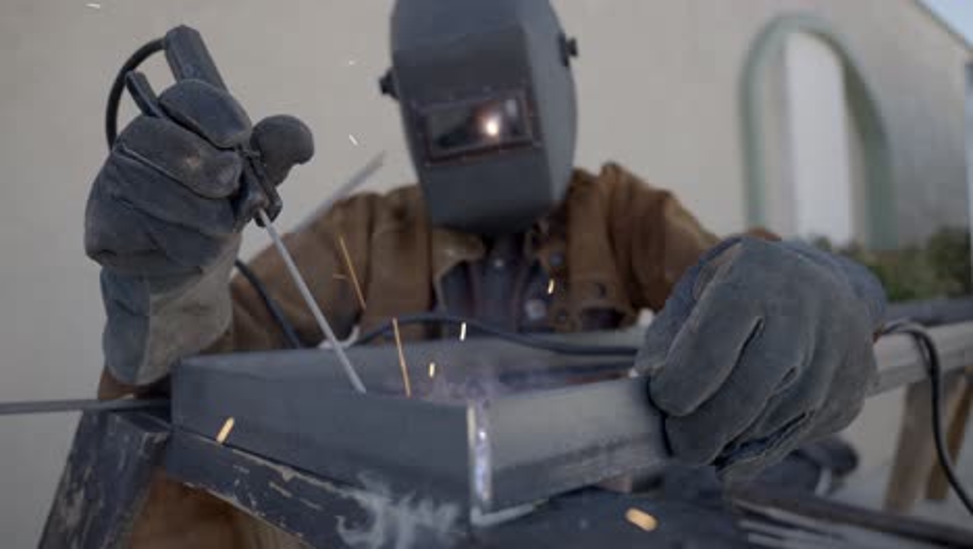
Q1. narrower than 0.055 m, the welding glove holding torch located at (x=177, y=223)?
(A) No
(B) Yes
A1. (A) No

